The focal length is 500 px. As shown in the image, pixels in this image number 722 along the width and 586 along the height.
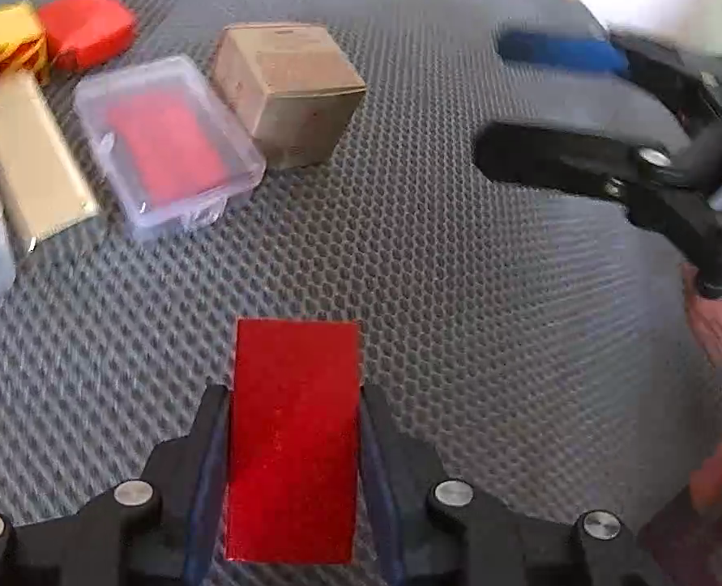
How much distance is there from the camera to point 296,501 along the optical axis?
0.336 ft

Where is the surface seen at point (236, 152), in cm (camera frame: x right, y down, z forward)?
(-5.3, -6.0, 20.2)

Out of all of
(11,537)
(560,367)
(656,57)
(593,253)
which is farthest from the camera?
(593,253)

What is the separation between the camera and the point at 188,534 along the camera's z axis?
0.224 feet

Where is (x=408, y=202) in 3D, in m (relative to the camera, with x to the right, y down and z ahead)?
(0.026, -0.048, 0.263)

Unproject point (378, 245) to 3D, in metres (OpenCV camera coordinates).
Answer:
(0.008, -0.023, 0.240)

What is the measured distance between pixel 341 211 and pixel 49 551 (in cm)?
20.2

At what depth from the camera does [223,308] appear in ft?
0.626

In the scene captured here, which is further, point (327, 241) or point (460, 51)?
point (460, 51)

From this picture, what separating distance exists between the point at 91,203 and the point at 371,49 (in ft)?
0.762

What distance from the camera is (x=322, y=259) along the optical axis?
0.222m

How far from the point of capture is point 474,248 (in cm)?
26.9

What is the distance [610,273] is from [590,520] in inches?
11.70

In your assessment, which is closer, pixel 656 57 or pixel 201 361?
pixel 656 57

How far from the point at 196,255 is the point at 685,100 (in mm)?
197

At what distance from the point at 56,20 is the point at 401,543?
0.900 feet

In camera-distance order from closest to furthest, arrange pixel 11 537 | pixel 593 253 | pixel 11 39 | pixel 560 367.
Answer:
pixel 11 537 < pixel 11 39 < pixel 560 367 < pixel 593 253

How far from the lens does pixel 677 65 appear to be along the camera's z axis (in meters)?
0.128

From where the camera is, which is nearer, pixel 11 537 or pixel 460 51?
pixel 11 537

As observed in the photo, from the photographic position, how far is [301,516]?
10.2cm

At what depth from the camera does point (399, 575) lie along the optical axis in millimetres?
67

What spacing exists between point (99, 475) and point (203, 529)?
0.305 ft

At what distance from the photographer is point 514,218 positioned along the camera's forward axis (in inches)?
11.75
